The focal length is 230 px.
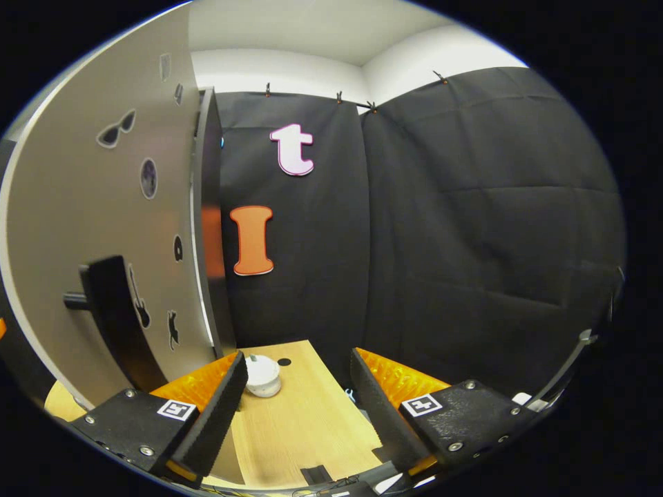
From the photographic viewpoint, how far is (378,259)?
382 millimetres

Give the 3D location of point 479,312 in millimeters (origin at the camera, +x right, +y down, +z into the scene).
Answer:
(196, 89, 226)

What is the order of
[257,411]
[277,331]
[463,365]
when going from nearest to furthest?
[257,411] → [463,365] → [277,331]

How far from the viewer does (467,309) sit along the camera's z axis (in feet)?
0.793

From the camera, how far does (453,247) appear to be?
0.869 feet

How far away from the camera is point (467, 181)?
0.235m

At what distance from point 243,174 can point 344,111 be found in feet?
0.800

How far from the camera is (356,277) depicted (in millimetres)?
387

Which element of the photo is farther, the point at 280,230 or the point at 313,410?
the point at 280,230

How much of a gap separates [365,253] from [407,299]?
0.383 feet

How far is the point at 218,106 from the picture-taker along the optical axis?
25.4 cm

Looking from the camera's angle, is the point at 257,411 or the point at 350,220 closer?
the point at 257,411

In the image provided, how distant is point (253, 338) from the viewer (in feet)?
1.064

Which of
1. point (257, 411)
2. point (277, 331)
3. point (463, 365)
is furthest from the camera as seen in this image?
point (277, 331)

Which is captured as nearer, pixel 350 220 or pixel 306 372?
pixel 306 372

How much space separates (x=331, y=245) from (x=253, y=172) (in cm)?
18.1

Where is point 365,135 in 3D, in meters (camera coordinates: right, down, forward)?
(0.075, -0.248, 0.375)

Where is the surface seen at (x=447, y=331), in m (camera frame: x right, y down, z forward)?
(0.172, 0.131, 0.265)

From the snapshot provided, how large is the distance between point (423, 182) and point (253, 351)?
39.7cm

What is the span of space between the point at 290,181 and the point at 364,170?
141 millimetres

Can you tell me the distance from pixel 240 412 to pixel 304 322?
0.211 meters

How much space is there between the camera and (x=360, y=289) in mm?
393

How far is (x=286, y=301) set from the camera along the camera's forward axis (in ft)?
1.121
